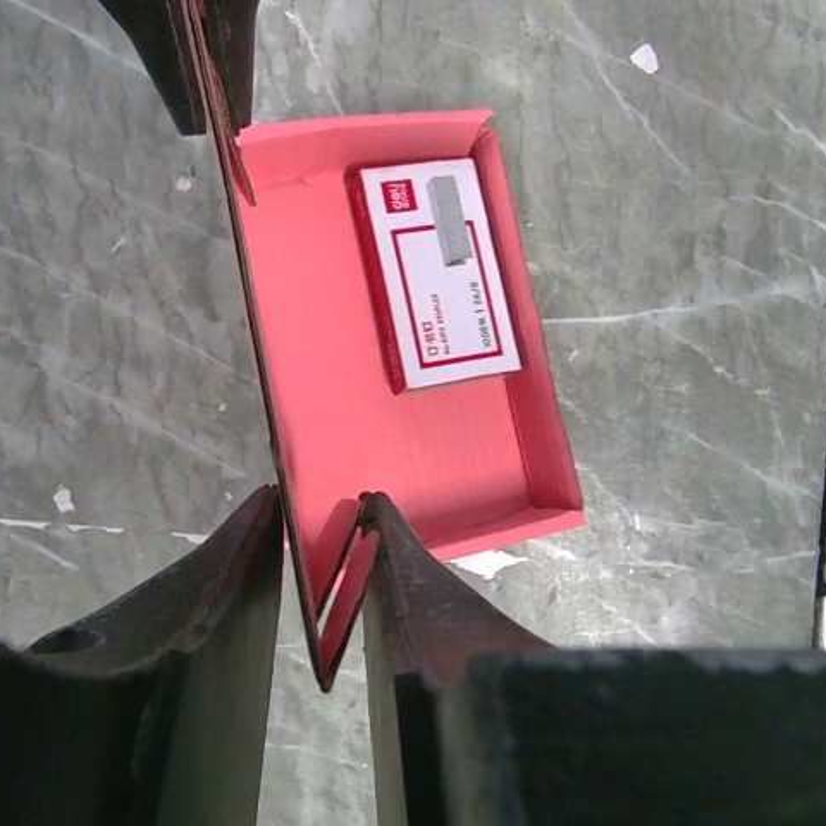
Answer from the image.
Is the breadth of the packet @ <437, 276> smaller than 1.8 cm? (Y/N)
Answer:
N
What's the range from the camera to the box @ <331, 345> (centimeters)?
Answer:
23.1 cm
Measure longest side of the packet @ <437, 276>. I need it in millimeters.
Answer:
68 mm
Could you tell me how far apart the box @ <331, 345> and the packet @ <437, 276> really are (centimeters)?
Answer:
3.9 cm
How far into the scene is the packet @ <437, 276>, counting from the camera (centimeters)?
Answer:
22.7 cm
